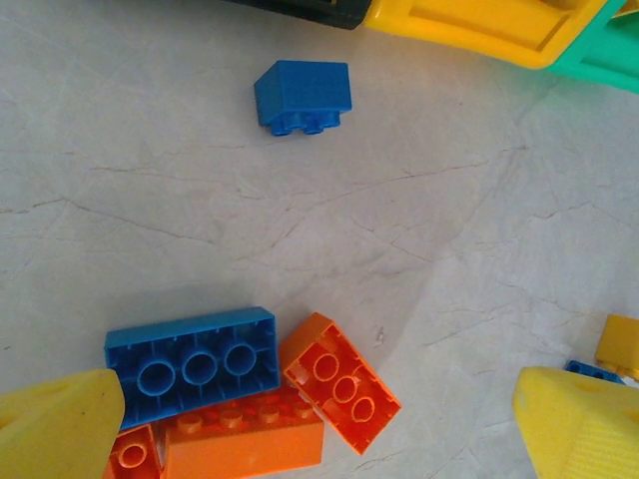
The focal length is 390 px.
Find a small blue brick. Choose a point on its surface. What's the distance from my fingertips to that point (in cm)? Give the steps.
Where the fingertips would meet: at (317, 389), depth ≈ 9.3 cm
Small blue brick: at (302, 95), depth ≈ 15.4 cm
Ahead = object depth − fingertip depth = 15.4 − 9.3 = 6.1 cm
Right of the fingertips ≈ -0.5 cm
Down from the fingertips ≈ -9.2 cm
Distance = √(ahead² + right² + down²) = √(6.1² + (-0.5)² + (-9.2)²) = 11.0 cm
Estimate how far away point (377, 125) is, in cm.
20.7
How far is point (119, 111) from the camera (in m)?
0.154
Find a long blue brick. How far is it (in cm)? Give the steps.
Position in the image: (192, 351)
Edge pixels: (185, 319), (205, 405)
Apparent size = √((205 − 185)² + (405 − 319)²) = 88 px
Physical size ≈ 3.5 cm
Depth = focal length × physical size ÷ apparent size = 390 × 3.5 ÷ 88 = 15.5 cm
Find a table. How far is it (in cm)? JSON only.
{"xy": [419, 220], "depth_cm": 22.3}
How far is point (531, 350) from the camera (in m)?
0.274
